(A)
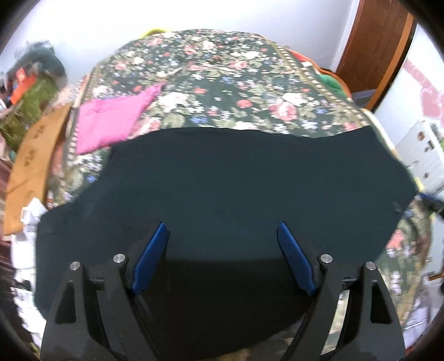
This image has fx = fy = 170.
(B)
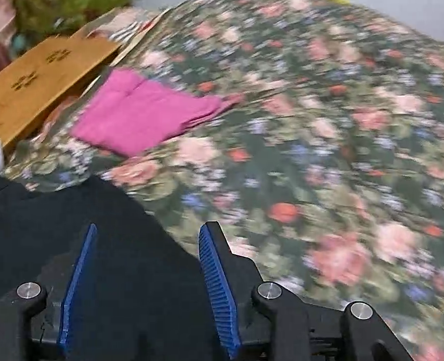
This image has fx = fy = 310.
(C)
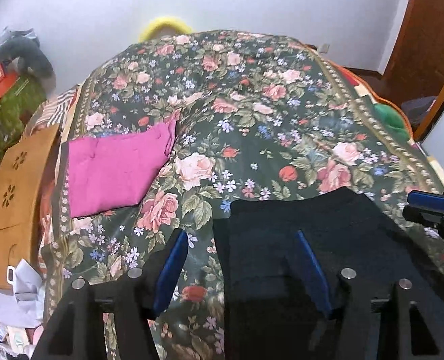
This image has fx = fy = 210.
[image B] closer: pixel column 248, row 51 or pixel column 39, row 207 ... Pixel column 39, row 207.
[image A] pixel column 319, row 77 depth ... 14.4 inches.
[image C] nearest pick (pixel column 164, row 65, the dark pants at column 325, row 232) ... The dark pants at column 325, row 232.
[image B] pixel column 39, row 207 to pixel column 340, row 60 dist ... 22.6 inches.
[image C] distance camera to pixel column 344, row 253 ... 7.0 inches.
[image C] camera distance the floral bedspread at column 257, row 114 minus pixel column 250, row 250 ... 6.1 inches.
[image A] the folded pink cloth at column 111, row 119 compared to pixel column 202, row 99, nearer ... Pixel column 202, row 99.
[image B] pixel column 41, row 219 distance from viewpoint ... 10.9 inches.
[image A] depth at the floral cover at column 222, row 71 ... 12.9 inches.
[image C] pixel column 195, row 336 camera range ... 5.8 inches.
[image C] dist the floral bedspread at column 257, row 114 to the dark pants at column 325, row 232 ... 8.8 inches.
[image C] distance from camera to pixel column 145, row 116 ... 18.1 inches.
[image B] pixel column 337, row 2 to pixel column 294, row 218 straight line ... 24.4 inches.
